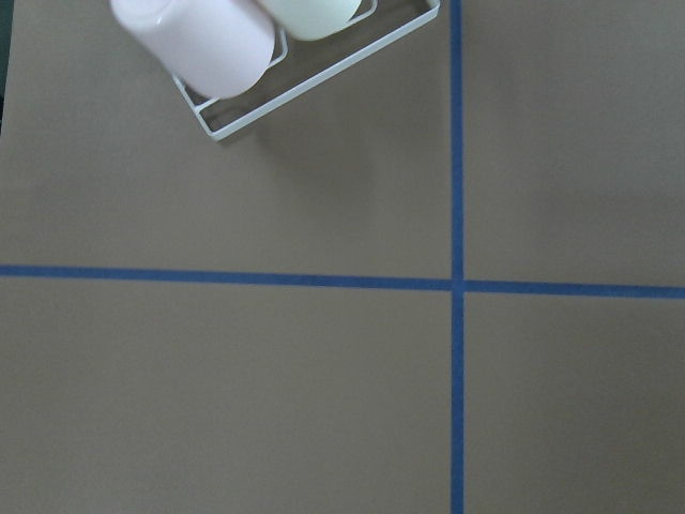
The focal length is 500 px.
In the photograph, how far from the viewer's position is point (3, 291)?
415 mm

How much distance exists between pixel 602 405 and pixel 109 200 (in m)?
0.430

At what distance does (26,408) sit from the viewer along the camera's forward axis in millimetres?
403

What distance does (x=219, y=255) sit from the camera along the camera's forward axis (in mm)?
410

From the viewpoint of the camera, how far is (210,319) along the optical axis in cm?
40.5

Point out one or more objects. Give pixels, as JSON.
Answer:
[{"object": "white wire rack", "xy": [321, 77]}]

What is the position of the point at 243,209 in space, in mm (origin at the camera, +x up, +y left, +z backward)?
(42, 83, -414)

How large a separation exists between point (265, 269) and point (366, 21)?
0.227m

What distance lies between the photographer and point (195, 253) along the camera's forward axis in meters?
0.412

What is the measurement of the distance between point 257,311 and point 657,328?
0.316 metres

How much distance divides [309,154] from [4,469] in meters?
0.355

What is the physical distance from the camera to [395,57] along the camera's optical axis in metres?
0.422

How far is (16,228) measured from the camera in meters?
0.421

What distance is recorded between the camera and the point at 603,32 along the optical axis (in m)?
0.418

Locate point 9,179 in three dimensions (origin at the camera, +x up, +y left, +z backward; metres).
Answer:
(0.069, 0.286, -0.426)
